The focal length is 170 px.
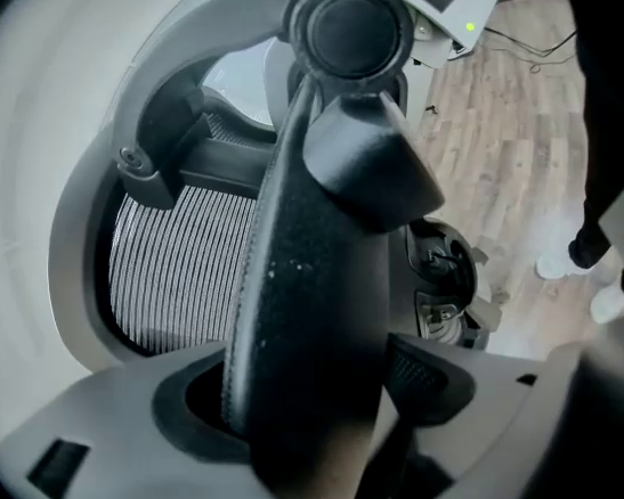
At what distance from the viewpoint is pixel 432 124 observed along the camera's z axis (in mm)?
995

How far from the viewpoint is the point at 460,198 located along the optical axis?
78.7 centimetres

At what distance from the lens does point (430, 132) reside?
3.316 ft

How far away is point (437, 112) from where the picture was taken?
959mm

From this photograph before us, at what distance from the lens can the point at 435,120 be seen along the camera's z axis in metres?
0.977

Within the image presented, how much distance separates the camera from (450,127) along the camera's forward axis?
868 mm

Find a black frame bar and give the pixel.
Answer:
[316,334]
